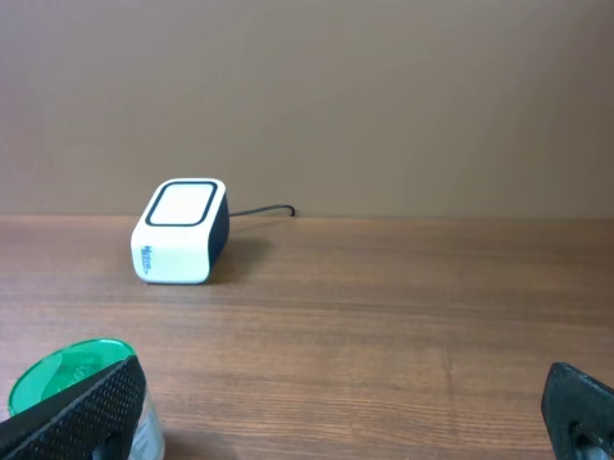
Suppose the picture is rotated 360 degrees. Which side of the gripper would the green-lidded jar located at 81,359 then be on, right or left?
left
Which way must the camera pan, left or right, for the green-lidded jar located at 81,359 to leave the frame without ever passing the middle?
right
